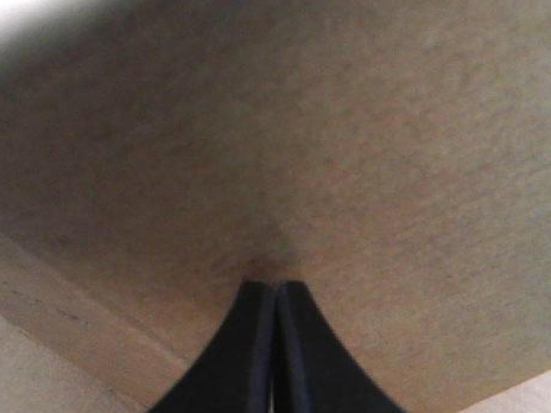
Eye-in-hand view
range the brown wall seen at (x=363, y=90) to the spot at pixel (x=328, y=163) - 1.5cm
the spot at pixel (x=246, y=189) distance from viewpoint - 10.0cm
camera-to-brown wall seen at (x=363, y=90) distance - 9.3cm
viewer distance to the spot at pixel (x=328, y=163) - 10.2cm
